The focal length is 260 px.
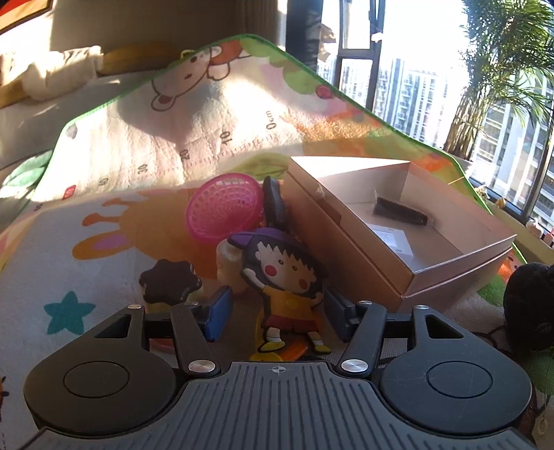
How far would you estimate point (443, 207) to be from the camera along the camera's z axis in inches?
11.44

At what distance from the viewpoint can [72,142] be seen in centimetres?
50.9

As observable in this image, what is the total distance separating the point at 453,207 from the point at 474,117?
5.560 feet

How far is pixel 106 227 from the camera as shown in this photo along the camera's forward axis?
239 mm

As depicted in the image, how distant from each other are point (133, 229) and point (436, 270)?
0.274 m

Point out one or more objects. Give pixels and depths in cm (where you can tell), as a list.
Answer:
- dark strip (402, 211): 30.7 cm
- dark-lidded cup (170, 282)
- small cream bottle (230, 265): 17.1 cm
- pink basket (223, 211): 22.6 cm
- yellow-orange toy (277, 351): 14.6 cm
- box (409, 287): 13.2 cm

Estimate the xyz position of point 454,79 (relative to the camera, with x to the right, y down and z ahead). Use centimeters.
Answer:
(159.2, -133.2, 162.4)

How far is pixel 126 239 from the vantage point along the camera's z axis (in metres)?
0.230

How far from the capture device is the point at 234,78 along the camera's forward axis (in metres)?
0.515

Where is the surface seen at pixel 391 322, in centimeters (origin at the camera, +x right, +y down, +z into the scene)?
(4.4, 3.7, 8.9)

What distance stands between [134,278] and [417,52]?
2869 mm

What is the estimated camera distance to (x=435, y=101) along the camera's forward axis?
1944 mm

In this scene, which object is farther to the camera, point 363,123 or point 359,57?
point 359,57

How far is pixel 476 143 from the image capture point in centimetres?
137.9

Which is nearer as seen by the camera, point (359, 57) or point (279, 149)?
point (279, 149)

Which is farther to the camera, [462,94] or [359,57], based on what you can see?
[359,57]

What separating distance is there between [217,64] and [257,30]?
48.5 cm

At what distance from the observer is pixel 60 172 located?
488 mm
